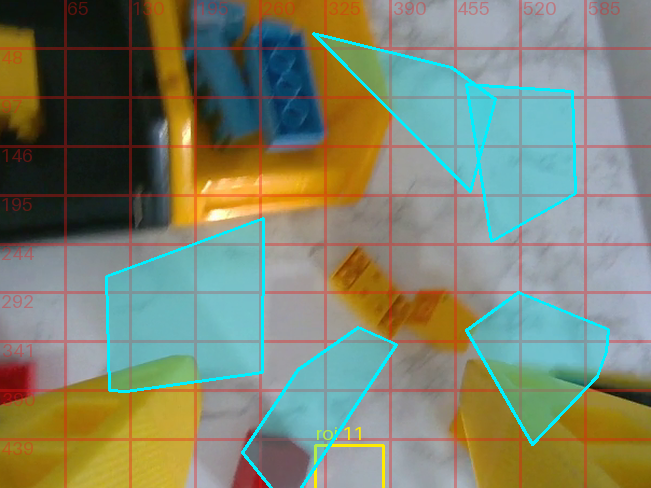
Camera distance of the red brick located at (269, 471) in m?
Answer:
0.23 m
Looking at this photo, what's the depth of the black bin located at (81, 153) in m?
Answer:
0.23 m
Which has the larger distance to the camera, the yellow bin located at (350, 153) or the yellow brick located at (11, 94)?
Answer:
The yellow bin
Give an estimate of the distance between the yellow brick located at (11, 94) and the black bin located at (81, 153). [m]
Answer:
0.04 m
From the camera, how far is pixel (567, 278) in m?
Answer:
0.41 m
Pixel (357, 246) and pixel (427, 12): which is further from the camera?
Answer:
Pixel (427, 12)
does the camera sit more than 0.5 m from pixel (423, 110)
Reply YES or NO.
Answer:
NO
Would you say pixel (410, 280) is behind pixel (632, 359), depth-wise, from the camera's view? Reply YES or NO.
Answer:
NO
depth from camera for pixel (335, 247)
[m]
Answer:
0.30 m
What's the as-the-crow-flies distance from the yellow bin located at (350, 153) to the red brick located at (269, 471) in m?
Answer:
0.19 m
